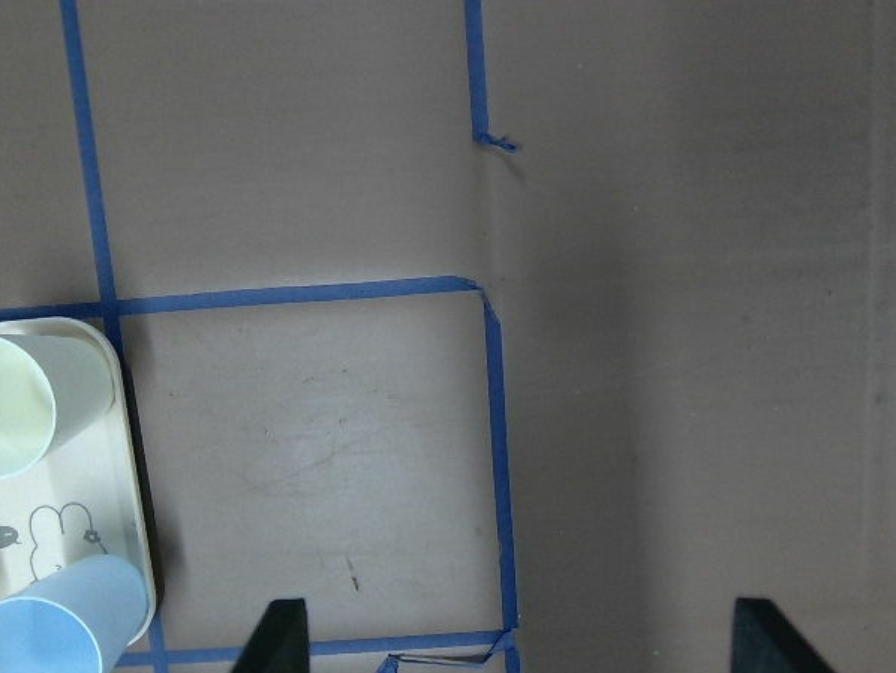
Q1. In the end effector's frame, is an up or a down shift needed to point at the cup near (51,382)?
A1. Up

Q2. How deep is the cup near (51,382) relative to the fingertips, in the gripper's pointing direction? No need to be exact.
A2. 8 in

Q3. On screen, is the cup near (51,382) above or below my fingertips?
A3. Above

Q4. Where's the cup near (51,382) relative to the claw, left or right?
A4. Left

